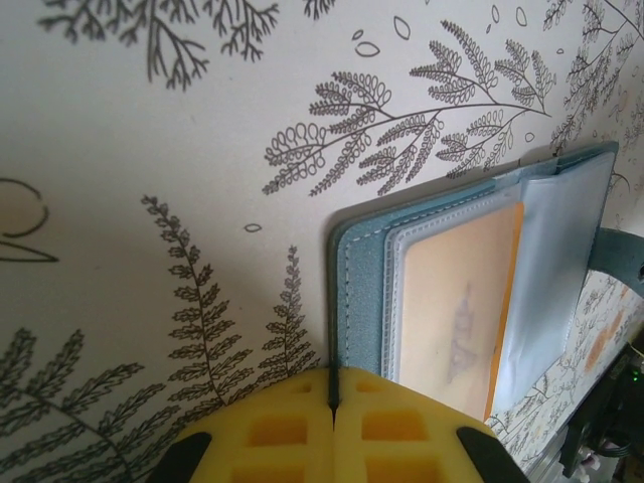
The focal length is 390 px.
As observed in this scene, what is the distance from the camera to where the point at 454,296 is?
10.8 cm

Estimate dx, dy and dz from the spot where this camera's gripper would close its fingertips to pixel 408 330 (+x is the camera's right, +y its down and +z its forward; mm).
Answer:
(19, -12, 4)

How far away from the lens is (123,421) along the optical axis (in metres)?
0.063

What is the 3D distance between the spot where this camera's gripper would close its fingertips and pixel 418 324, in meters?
0.026

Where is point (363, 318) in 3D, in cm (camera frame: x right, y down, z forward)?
(0.9, 1.7, 8.9)

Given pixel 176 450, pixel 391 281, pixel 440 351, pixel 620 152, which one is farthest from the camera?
pixel 620 152

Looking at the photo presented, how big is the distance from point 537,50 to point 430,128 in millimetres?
52

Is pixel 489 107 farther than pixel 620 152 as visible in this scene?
No

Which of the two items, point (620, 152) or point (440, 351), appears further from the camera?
point (620, 152)

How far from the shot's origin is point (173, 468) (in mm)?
54

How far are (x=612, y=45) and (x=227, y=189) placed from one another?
164 millimetres

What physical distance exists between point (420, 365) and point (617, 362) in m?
0.385

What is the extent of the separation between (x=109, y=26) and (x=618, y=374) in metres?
0.468

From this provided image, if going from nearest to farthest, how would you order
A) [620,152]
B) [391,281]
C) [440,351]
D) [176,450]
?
[176,450]
[391,281]
[440,351]
[620,152]

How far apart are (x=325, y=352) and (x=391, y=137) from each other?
0.051 metres

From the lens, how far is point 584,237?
0.175m

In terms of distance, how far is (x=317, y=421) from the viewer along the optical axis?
0.065 m

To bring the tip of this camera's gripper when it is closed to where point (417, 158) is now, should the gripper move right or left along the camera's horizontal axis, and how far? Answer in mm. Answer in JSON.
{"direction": "right", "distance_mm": 20}

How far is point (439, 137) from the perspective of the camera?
0.095 metres

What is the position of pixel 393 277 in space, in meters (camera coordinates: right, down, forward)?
(0.016, 0.008, 0.089)

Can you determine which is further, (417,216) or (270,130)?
(417,216)

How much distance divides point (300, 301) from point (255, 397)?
0.067 ft

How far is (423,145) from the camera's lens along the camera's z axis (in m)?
0.092

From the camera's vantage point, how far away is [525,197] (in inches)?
4.80

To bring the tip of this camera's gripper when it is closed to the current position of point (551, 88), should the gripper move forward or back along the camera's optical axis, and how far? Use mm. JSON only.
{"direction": "forward", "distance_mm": 32}

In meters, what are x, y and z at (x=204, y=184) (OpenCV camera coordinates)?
(-0.019, -0.009, 0.060)

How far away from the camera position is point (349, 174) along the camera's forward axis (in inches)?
3.12
